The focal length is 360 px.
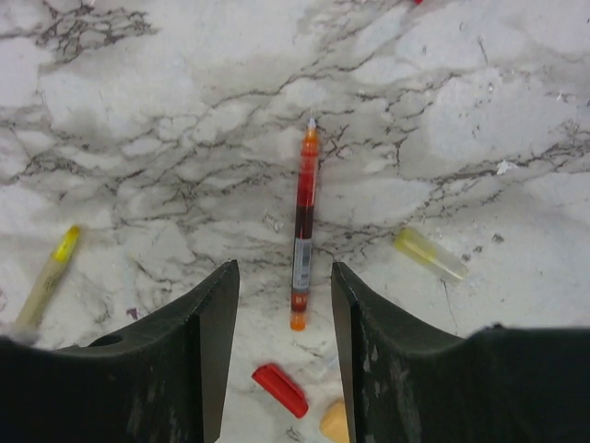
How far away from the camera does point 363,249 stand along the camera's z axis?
0.661 ft

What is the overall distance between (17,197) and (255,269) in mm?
157

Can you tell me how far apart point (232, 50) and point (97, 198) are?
0.119 meters

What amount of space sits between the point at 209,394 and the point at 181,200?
0.422 feet

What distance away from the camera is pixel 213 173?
200mm

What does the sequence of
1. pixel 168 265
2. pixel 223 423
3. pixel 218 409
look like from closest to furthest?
1. pixel 218 409
2. pixel 168 265
3. pixel 223 423

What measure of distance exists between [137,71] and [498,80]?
0.181m

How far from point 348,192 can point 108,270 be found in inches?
6.27

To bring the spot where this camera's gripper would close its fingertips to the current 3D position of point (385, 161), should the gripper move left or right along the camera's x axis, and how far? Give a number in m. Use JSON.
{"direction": "right", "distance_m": 0.051}

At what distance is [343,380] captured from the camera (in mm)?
127

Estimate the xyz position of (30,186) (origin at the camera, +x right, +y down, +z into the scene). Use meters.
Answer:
(-0.163, -0.023, 0.219)

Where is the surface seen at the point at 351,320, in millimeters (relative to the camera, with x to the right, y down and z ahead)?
(14, 25, 92)

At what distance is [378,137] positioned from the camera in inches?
7.21

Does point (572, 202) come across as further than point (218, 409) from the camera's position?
Yes

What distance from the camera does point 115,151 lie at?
205 millimetres

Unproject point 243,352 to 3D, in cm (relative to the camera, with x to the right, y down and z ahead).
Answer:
(-3.5, 8.2, 23.3)

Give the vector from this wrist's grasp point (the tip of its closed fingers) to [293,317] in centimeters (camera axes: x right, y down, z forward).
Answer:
(0.3, 3.5, 6.2)

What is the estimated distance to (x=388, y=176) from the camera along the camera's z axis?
0.188 m

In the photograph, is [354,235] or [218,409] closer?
[218,409]

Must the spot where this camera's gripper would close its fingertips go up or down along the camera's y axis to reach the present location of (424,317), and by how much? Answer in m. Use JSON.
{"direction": "down", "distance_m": 0.034}

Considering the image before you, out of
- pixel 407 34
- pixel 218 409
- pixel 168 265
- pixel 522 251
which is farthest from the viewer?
pixel 168 265

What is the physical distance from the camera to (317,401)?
236 mm

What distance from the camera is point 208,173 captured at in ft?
0.659

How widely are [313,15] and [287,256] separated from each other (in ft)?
0.409

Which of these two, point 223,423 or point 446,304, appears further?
point 223,423

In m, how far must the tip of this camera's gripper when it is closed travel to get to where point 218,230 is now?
0.075

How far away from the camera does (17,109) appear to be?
205 millimetres
